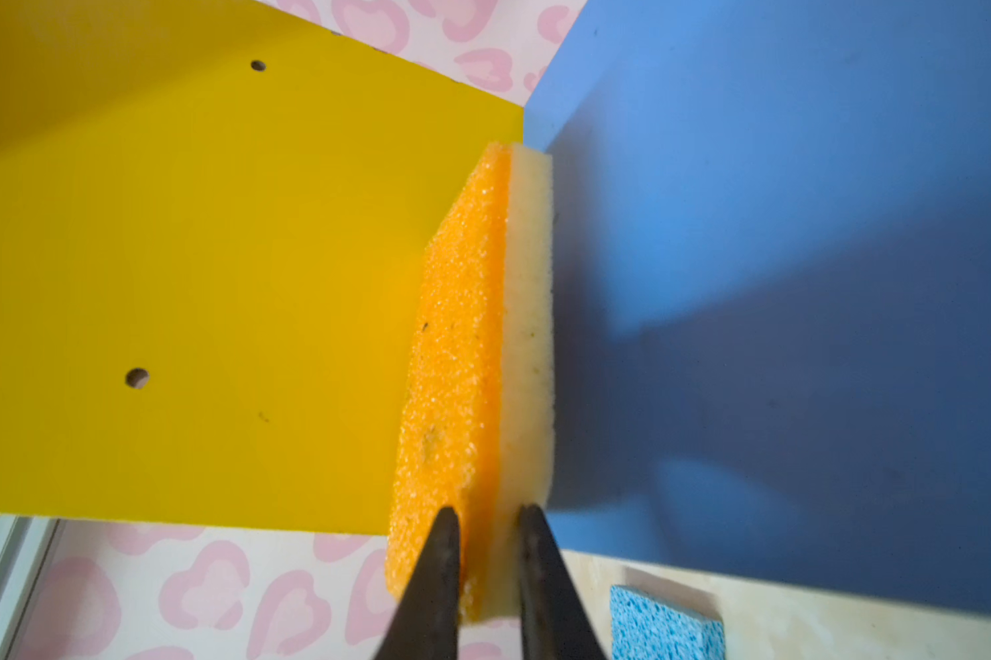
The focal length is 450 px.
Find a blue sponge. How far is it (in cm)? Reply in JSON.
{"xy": [669, 639], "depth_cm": 24.1}
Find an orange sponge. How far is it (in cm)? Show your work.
Position in the image: (474, 448)
Edges: (462, 564), (515, 145)
Size in the image = √((515 − 462)² + (564 − 145)²) = 422 px
Physical size ≈ 9.9 cm
Depth = focal length × physical size / size in the image = 450 × 9.9 / 422 = 10.6 cm
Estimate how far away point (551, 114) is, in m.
0.210
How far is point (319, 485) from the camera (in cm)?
14.4
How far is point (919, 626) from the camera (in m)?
0.162
